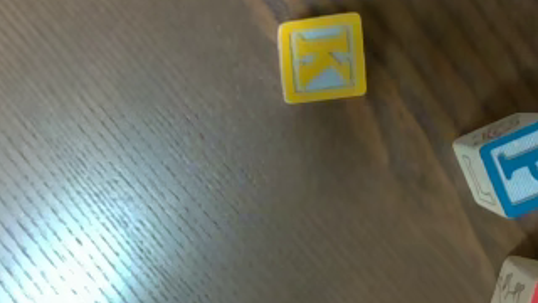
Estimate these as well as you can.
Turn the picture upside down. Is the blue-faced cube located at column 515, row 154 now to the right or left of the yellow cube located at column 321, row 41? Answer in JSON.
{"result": "left"}
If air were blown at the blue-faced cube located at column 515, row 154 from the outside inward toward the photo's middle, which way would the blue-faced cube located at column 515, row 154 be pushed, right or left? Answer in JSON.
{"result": "left"}
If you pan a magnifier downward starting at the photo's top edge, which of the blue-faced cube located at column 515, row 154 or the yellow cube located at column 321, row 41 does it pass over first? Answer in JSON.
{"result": "the yellow cube"}
